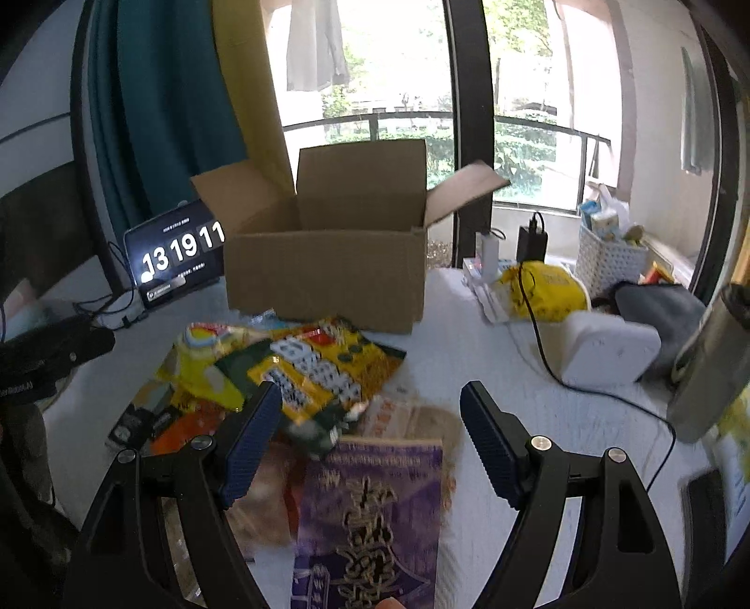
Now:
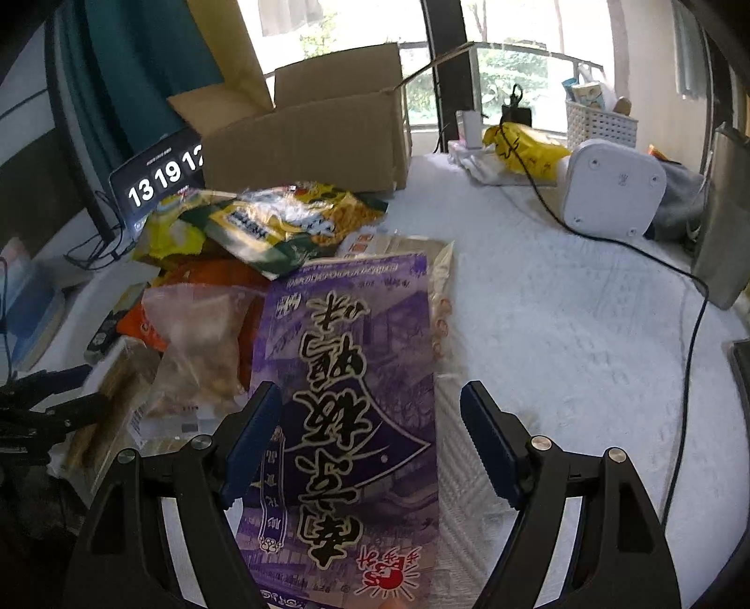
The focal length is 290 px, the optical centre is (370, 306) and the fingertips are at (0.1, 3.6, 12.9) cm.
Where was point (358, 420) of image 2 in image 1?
[385, 570]
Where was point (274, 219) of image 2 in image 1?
[308, 382]
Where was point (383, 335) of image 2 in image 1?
[406, 516]
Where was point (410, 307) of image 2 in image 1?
[427, 494]
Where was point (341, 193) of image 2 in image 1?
[367, 346]
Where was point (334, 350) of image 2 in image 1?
[369, 524]
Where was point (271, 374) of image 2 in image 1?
[317, 531]
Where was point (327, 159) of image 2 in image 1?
[349, 295]
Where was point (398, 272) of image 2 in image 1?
[420, 467]
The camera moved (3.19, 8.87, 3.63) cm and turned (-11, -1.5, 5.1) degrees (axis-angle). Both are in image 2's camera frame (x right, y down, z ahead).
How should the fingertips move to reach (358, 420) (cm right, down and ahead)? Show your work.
Same point in image 1: (385, 570)
Lens distortion: too large to triangulate
Depth ≈ 11.8 cm
Right of the camera ≈ -0.5 cm
Down from the camera ≈ 4.9 cm
Offset = (right, down, depth) − fingertips = (-0.5, 4.9, 11.8) − (0.1, 3.6, 12.9) = (-0.6, 1.3, -1.1) cm
If I closed now, would that point be between the fingertips? yes
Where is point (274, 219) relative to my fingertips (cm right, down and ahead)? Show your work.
Same point in image 1: (308, 382)
Lens distortion: too large to triangulate
Depth ≈ 20.8 cm
Right of the camera ≈ -7.4 cm
Down from the camera ≈ -6.7 cm
Offset = (right, down, depth) − fingertips = (-7.4, -6.7, 20.8) − (0.1, 3.6, 12.9) = (-7.5, -10.3, 7.9) cm
If I closed now, would that point be between the fingertips? no
